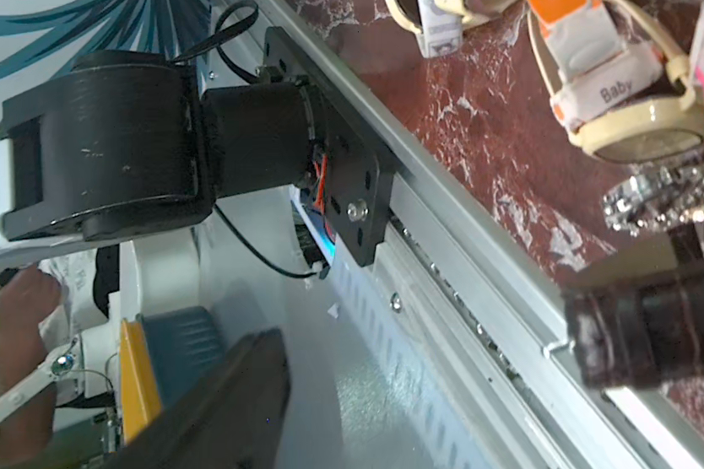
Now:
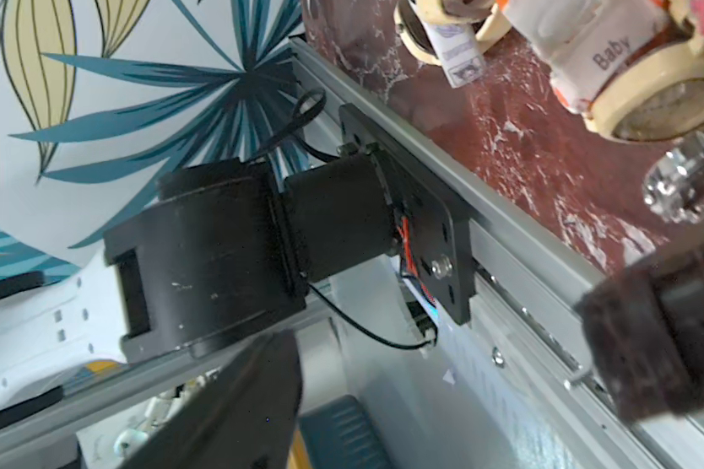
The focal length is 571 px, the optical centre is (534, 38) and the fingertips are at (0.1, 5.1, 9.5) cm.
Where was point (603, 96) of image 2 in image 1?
[597, 121]
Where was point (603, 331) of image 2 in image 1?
[593, 318]
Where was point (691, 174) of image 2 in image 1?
[647, 197]
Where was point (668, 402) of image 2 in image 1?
[635, 380]
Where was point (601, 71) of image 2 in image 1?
[603, 102]
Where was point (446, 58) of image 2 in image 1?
[429, 32]
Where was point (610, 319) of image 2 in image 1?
[600, 310]
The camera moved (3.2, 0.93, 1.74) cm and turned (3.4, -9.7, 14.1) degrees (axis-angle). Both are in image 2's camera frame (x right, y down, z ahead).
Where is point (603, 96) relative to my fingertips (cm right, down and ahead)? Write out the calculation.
In image 1: (597, 121)
Lens distortion: small
Corrected for the turn = (597, 121) rotated by (-3.4, 9.7, -14.1) degrees = (722, 128)
Disparity in x = 722 - 603 = 119 px
Pixels from centre = 722 - 534 = 188 px
Depth = (focal length * move right - pixels from centre * move ahead) / disparity = (571 * 3.2 - 188 * 1.74) / 119 = (1827.2 - 327.12) / 119 = 1500.08 / 119 = 12.6 cm
Right of the camera = (x - centre x) * depth / focal length = (603 - 534) * 12.6 / 571 = 1.5 cm
Down from the camera = (y - centre y) * depth / focal length = (96 - 38) * 12.6 / 571 = 1.3 cm
From the fingertips = (right, down, depth) - fingertips = (1.5, 1.3, 12.6) - (0.1, 5.1, 9.5) = (1.4, -3.8, 3.1) cm
Is that point where the fingertips would close? no
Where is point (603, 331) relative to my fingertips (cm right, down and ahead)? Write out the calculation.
In image 1: (593, 318)
Lens distortion: small
Corrected for the turn = (593, 318) rotated by (-3.4, 9.7, -14.1) degrees = (773, 337)
Disparity in x = 773 - 603 = 170 px
Pixels from centre = 773 - 534 = 239 px
Depth = (focal length * move right - pixels from centre * move ahead) / disparity = (571 * 3.2 - 239 * 1.74) / 170 = (1827.2 - 415.86) / 170 = 1411.34 / 170 = 8.3 cm
Right of the camera ≈ 1.0 cm
Down from the camera ≈ 4.0 cm
From the fingertips = (right, down, depth) - fingertips = (1.0, 4.0, 8.3) - (0.1, 5.1, 9.5) = (0.9, -1.1, -1.2) cm
Is that point where the fingertips would close? maybe
